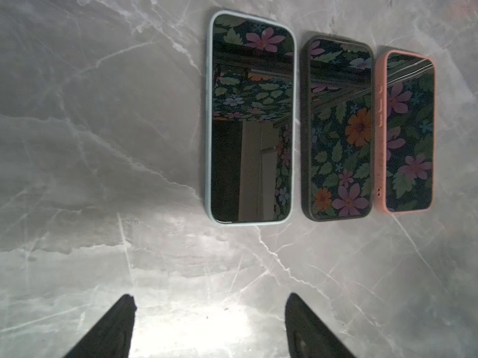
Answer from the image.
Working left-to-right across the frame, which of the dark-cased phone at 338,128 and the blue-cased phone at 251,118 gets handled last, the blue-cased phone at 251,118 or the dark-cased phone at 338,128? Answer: The dark-cased phone
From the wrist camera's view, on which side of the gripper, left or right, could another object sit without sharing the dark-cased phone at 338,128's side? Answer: Left
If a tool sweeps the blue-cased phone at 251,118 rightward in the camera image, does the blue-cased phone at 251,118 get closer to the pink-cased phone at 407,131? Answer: Yes
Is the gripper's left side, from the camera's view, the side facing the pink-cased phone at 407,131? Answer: No
